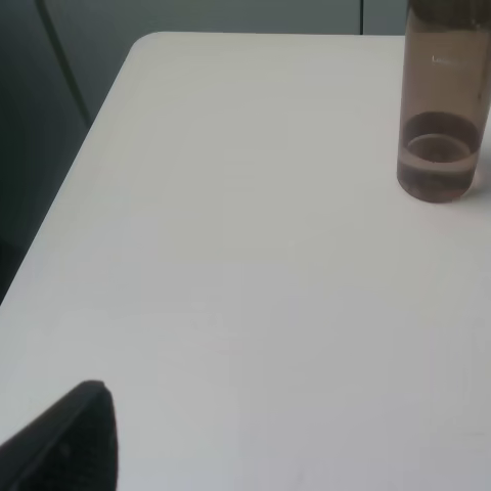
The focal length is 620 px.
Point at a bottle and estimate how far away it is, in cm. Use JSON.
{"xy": [447, 102], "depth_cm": 42.8}
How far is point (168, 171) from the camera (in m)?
0.543
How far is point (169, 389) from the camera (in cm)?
40.8
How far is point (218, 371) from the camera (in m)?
0.414
